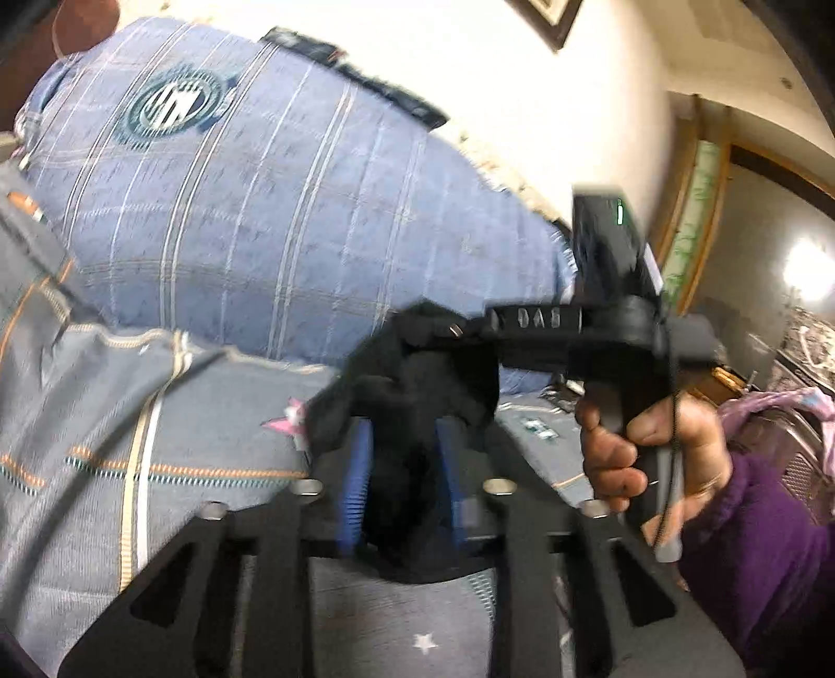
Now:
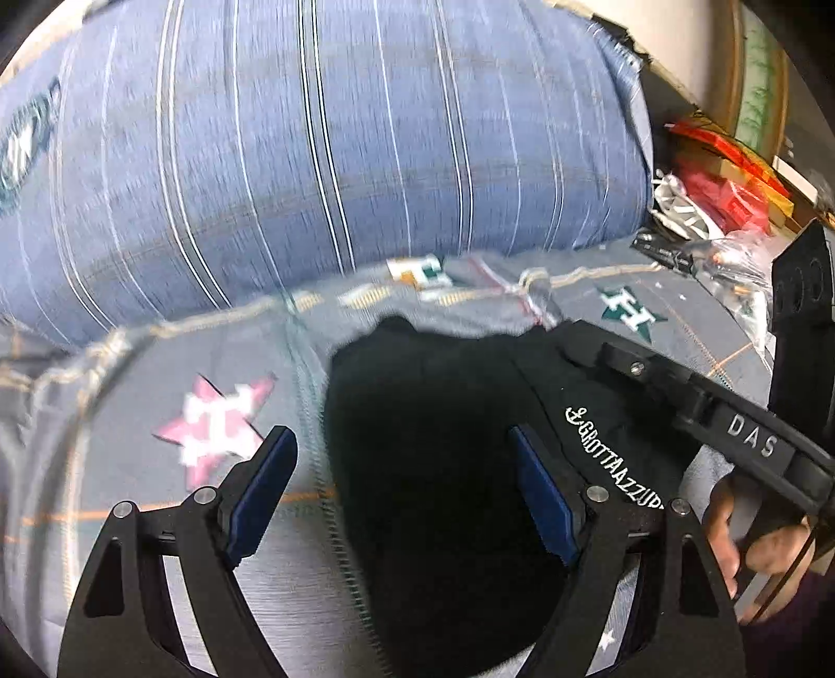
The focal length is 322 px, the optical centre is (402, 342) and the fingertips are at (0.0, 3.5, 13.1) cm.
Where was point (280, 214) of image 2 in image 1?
[350, 314]
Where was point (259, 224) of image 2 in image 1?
[335, 313]
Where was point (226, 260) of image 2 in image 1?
[301, 327]
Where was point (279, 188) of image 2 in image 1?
[356, 296]
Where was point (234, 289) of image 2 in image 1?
[289, 350]
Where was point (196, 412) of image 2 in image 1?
[298, 420]
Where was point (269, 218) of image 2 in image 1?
[342, 312]
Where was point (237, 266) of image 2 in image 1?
[305, 335]
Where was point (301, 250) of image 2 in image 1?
[347, 344]
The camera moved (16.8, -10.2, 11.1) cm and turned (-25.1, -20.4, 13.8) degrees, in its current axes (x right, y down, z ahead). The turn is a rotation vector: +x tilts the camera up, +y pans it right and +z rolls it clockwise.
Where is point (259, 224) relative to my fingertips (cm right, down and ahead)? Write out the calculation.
Match in image 1: (335, 313)
Lens distortion: too large to triangulate
Depth ≈ 28.3 cm
Right of the camera ≈ -14.3 cm
Down from the camera ≈ -11.8 cm
Offset = (right, down, depth) - fingertips = (-14.3, -11.8, 28.3) - (0.0, 3.5, 13.1) = (-14.3, -15.3, 15.2) cm
Between the fingers? no
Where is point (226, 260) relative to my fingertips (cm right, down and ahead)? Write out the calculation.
Match in image 1: (301, 327)
Lens distortion: too large to triangulate
Depth ≈ 28.8 cm
Right of the camera ≈ -18.1 cm
Down from the camera ≈ -8.4 cm
Offset = (right, down, depth) - fingertips = (-18.1, -8.4, 28.8) - (0.0, 3.5, 13.1) = (-18.1, -11.9, 15.7) cm
Between the fingers? no
